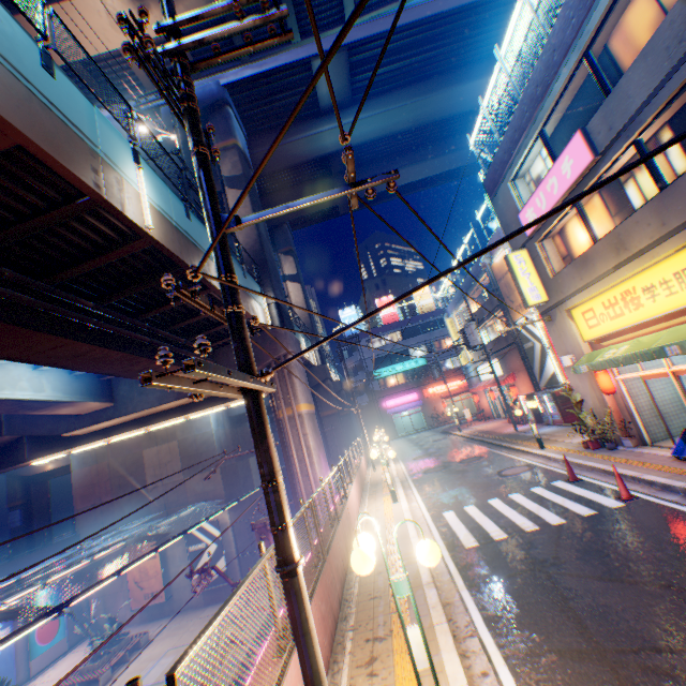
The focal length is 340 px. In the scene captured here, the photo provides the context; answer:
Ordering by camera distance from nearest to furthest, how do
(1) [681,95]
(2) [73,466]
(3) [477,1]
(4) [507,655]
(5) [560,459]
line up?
(4) [507,655] < (1) [681,95] < (5) [560,459] < (3) [477,1] < (2) [73,466]

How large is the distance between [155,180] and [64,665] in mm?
30506

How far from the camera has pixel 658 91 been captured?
7.81 m

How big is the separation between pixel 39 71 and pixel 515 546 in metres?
13.7

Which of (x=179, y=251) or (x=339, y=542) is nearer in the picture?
(x=339, y=542)

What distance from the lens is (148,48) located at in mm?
3887

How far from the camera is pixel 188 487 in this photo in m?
26.9

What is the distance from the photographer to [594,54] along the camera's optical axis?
381 inches

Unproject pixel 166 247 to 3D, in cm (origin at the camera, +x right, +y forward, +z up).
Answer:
(-480, 934, 261)

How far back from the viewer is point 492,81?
45.6 ft

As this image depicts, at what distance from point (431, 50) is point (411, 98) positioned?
9.40 feet

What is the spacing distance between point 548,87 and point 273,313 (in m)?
14.5

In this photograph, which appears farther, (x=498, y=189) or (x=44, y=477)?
(x=44, y=477)

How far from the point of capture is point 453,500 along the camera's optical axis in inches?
499

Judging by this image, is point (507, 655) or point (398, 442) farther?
point (398, 442)

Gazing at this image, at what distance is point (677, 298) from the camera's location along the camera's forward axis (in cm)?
893

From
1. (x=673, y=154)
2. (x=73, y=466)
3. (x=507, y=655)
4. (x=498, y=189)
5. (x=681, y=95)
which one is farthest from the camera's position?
(x=73, y=466)

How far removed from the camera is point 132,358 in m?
12.5

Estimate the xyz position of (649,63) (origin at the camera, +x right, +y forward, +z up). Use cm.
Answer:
(699, 784, 638)

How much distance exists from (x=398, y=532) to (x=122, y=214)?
11.2 metres

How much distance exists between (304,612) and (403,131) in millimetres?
31640

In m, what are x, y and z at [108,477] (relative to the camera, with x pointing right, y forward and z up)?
(-18.91, 27.69, -10.86)

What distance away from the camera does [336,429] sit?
30.9m
